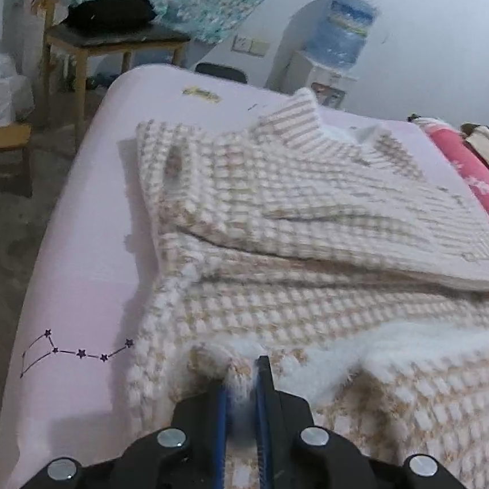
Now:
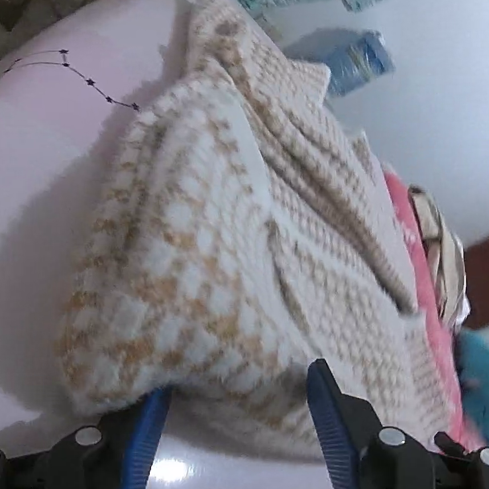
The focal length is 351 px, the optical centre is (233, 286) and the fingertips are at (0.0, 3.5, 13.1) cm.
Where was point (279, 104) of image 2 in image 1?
[263, 213]
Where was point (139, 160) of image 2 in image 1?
[144, 426]
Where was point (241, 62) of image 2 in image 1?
[196, 217]
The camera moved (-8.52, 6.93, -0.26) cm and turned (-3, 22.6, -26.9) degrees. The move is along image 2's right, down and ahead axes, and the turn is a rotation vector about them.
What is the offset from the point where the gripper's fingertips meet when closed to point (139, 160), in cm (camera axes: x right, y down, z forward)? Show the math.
Same point in image 1: (144, 426)
Lens distortion: noticeable, but triangulation still works here
With the camera's turn undone = (144, 426) rotated by (3, -22.6, 26.9) degrees = (-90, 333)
Parallax in x = -90 - 139 = -229 px
Pixels from centre = -90 - 233 = -323 px
Depth = (focal length * move right - pixels from centre * move ahead) / parallax = (351 * (-8.52) - (-323) * (-0.26)) / (-229) = (-2990.52 - 83.98) / (-229) = -3074.5 / (-229) = 13.4 cm
Right of the camera ≈ -3.8 cm
Down from the camera ≈ -5.2 cm
From the fingertips = (right, down, depth) - fingertips = (-3.8, -5.2, 13.4) - (0.0, 3.5, 13.1) = (-3.8, -8.7, 0.3) cm
Is that point where the fingertips would close? no
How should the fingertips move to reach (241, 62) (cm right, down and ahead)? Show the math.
Same point in image 1: (196, 217)
Lens distortion: noticeable, but triangulation still works here
With the camera's turn undone = (196, 217) rotated by (3, -22.6, 26.9) degrees = (93, 144)
Parallax in x = 93 - 241 = -148 px
Pixels from centre = 93 - 233 = -140 px
Depth = (focal length * move right - pixels from centre * move ahead) / parallax = (351 * (-8.52) - (-140) * (-0.26)) / (-148) = (-2990.52 - 36.4) / (-148) = -3026.92 / (-148) = 20.5 cm
Right of the camera ≈ 0.5 cm
Down from the camera ≈ -15.3 cm
From the fingertips = (right, down, depth) - fingertips = (0.5, -15.3, 20.5) - (0.0, 3.5, 13.1) = (0.5, -18.8, 7.4) cm
Is that point where the fingertips would close? no
